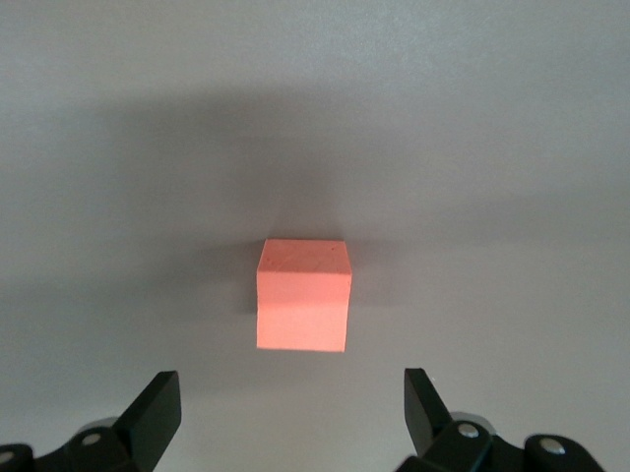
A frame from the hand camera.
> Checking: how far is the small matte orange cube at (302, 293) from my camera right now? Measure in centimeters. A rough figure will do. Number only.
25
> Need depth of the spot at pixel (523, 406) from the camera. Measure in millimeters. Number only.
375
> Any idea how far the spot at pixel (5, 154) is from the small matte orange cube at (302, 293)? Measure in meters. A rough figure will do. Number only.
0.24
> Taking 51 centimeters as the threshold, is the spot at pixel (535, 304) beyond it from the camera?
no
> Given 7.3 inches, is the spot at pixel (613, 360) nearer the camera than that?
no
